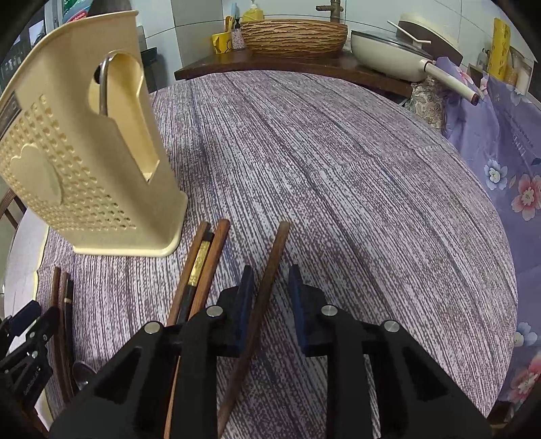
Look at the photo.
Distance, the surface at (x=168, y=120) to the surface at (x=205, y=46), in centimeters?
70.8 cm
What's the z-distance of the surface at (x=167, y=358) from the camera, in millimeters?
52 mm
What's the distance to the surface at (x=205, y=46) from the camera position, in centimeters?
63.1 cm
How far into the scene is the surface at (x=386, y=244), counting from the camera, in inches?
5.4 in
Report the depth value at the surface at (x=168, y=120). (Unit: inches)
10.3 in
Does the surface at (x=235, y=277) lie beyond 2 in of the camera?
yes
